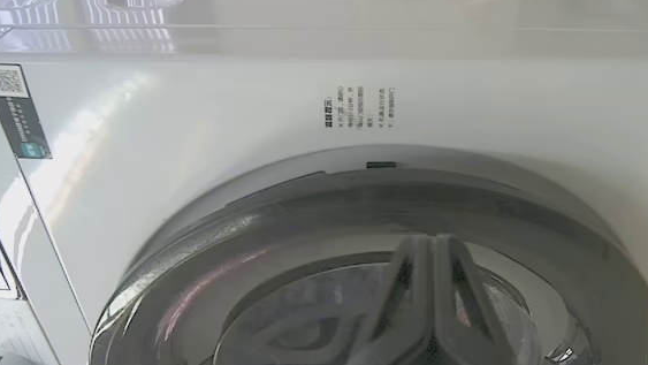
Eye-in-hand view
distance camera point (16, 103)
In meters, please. 0.386 meters
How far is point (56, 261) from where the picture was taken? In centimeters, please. 45.9 centimeters
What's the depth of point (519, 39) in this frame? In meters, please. 0.385 meters
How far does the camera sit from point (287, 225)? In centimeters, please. 37.9 centimeters
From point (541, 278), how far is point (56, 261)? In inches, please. 14.3 inches
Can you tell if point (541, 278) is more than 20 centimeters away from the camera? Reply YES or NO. YES
